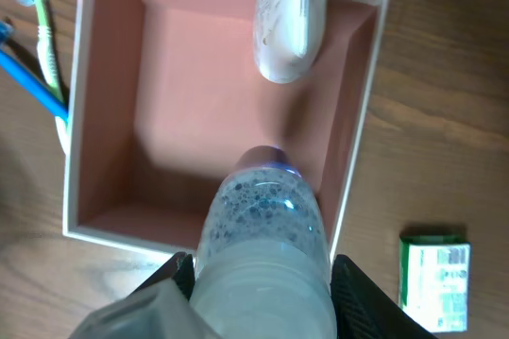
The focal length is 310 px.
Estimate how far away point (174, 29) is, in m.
0.278
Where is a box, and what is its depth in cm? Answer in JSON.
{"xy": [177, 104], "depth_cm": 28.9}
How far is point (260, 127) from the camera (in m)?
0.289
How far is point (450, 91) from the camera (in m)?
0.275
